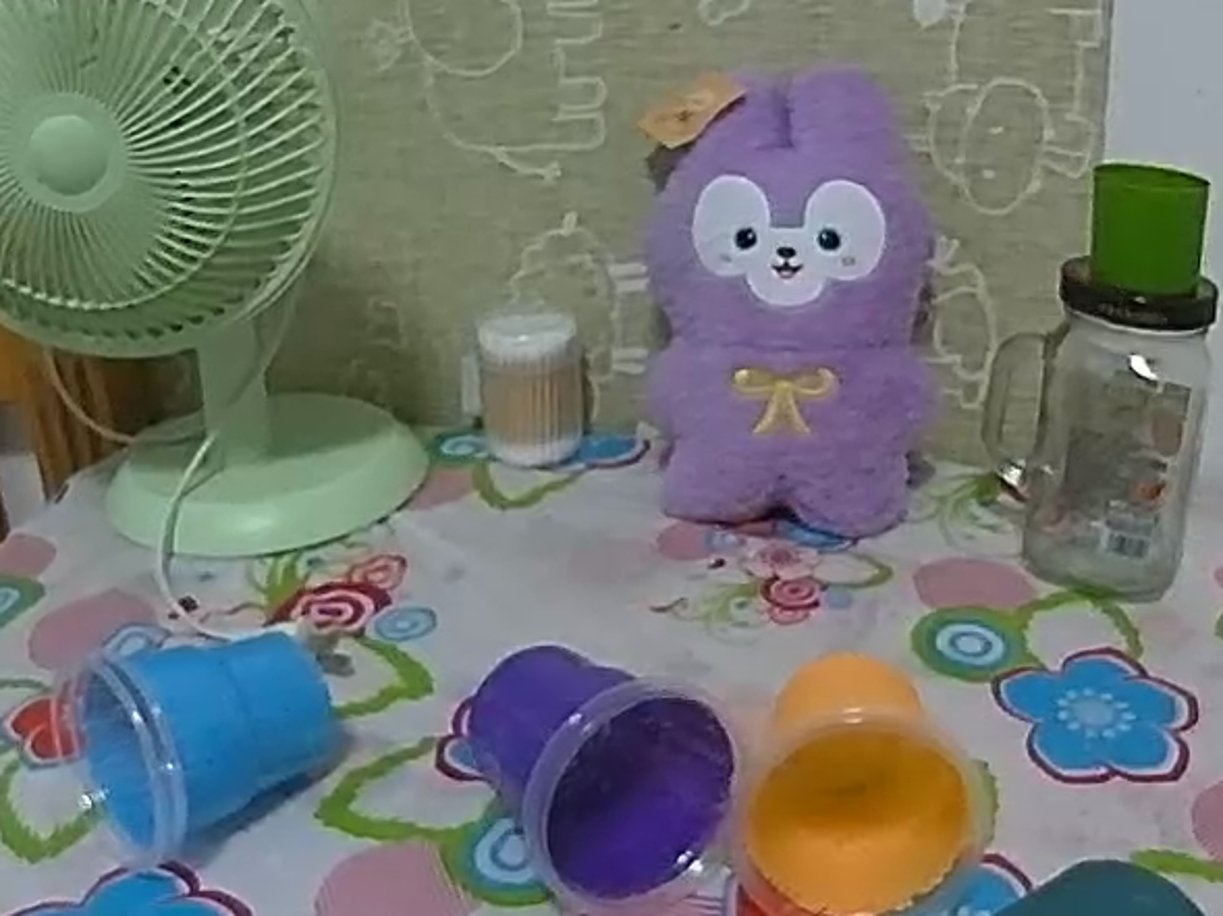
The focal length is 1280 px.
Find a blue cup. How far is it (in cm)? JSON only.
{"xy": [192, 734], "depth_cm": 40.7}
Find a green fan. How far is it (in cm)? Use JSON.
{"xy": [100, 106], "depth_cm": 48.5}
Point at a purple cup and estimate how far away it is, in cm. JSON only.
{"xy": [619, 771], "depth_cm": 41.4}
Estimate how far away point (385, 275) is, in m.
0.723
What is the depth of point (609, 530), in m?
0.619
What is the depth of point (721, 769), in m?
0.401
